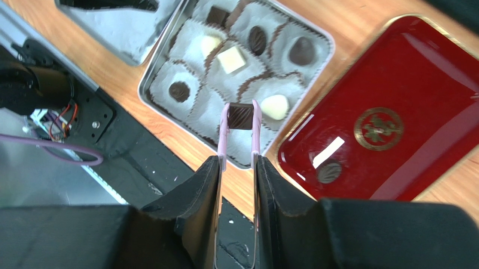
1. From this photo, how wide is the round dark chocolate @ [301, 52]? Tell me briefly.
Looks like 1.2 inches.
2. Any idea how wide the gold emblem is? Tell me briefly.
Roughly 2.2 inches.
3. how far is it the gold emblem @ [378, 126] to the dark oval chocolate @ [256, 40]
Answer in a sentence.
It's about 7.4 inches.
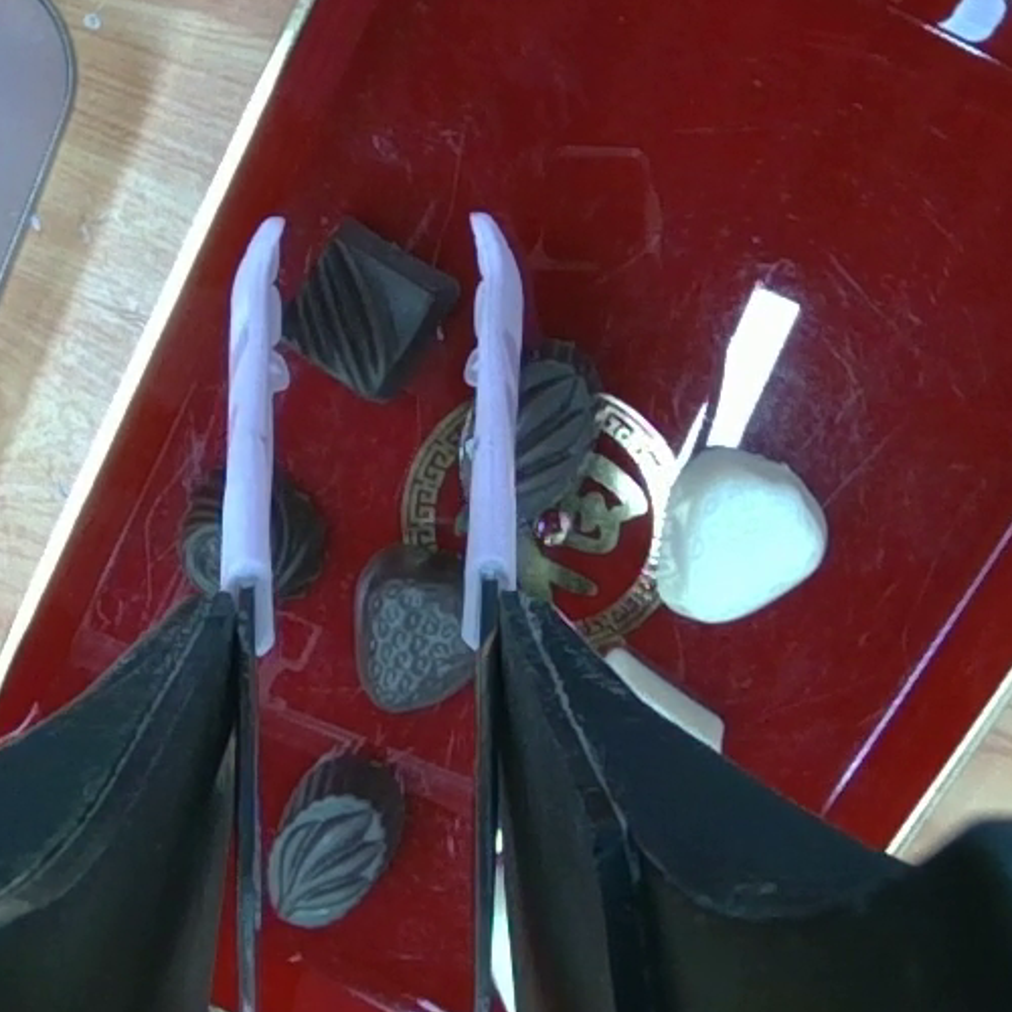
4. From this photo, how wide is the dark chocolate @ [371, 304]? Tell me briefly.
Looks like 1.0 inches.
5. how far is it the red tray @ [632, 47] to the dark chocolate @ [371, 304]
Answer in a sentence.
It's about 2.6 inches.
